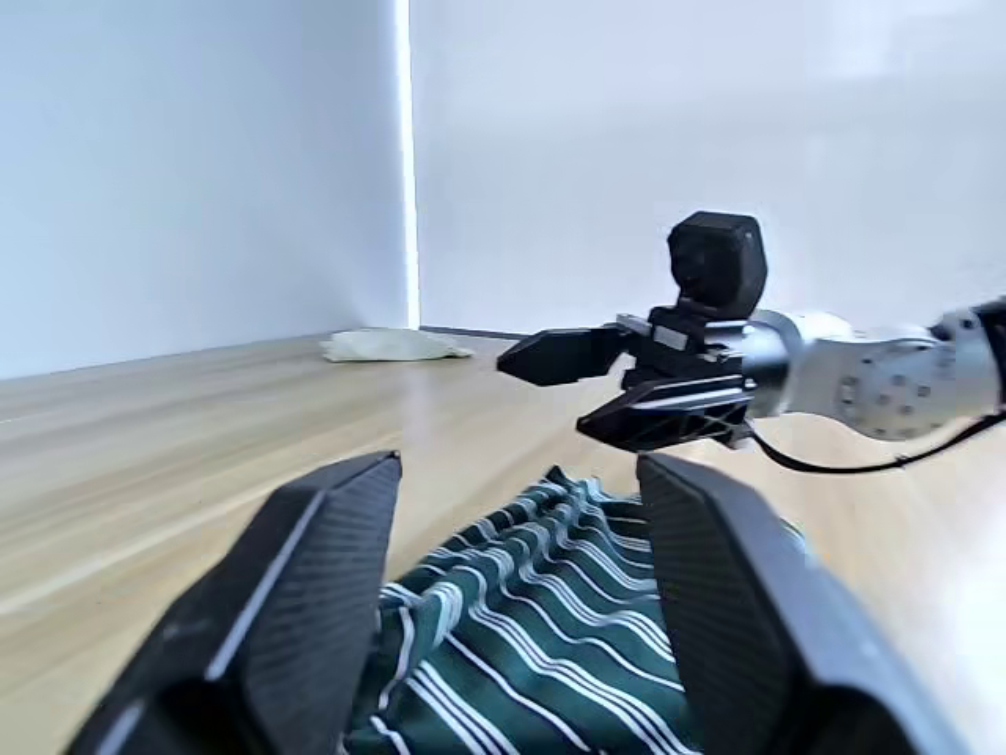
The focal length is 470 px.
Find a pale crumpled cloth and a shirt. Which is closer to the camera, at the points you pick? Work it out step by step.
Pale crumpled cloth: pixel (395, 346), depth ≈ 76.1 cm
Shirt: pixel (543, 598), depth ≈ 22.1 cm
Compare the depths: 22.1 < 76.1
Closer to the camera: shirt
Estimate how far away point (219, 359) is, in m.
0.68
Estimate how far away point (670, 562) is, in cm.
8.5
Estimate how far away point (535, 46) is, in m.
0.85
